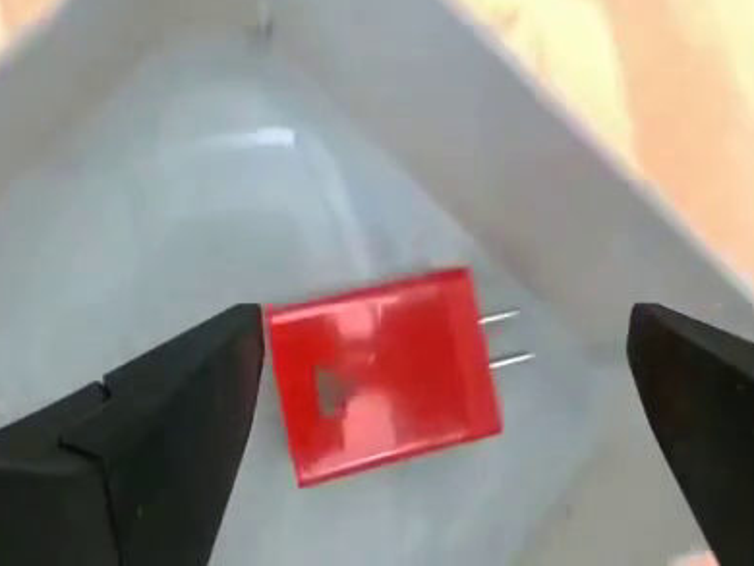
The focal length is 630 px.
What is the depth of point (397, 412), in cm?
15.7
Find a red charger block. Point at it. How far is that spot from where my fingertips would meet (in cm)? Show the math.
Where the fingertips would meet: at (445, 327), depth ≈ 10.9 cm
Red charger block: at (377, 350), depth ≈ 15.8 cm
Ahead = object depth − fingertip depth = 15.8 − 10.9 = 4.9 cm
Right of the fingertips ≈ -1.2 cm
Down from the fingertips ≈ 1.4 cm
Distance = √(ahead² + right² + down²) = √(4.9² + (-1.2)² + 1.4²) = 5.2 cm
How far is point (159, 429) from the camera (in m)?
0.07
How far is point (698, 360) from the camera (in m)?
0.09
